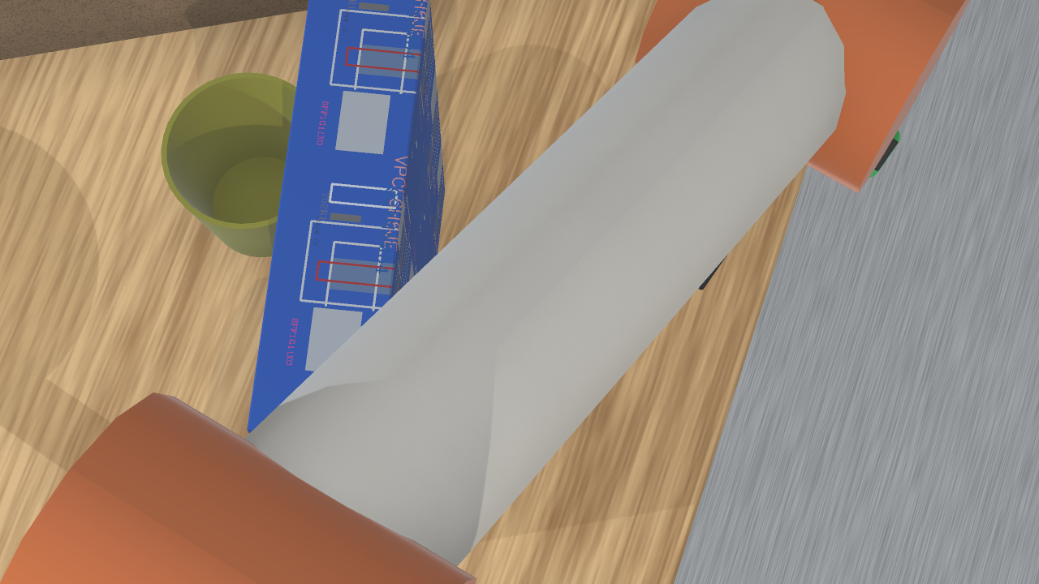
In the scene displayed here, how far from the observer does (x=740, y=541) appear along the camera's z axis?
6.348ft

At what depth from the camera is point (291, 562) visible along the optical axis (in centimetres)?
48.3

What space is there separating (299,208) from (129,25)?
1.167ft

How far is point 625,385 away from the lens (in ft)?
3.947

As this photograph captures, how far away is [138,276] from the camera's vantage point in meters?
1.221

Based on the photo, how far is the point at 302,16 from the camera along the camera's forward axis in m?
1.271

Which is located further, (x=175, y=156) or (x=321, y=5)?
(x=175, y=156)

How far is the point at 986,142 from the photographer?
2055 millimetres

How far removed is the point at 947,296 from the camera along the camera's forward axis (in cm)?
200.7

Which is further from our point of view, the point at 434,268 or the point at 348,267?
the point at 348,267

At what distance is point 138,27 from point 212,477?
2.633 feet

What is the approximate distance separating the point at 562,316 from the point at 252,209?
67.7 centimetres

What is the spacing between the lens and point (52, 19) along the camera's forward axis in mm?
1222

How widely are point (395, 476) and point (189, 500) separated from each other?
58mm

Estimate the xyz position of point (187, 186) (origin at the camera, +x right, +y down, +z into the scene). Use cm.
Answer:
(-18.7, -5.9, 118.0)

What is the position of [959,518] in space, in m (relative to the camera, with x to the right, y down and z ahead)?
(0.408, 0.210, 1.943)

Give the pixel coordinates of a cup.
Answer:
(232, 156)
